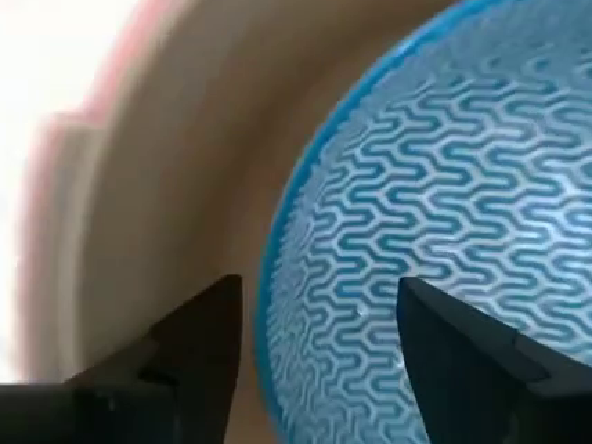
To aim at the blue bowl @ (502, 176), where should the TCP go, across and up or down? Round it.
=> Right by 5 cm, then up by 3 cm.
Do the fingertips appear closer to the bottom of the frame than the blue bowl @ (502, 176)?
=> Yes.
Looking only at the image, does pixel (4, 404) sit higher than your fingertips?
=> No.
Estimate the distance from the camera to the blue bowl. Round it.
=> Roughly 11 cm.
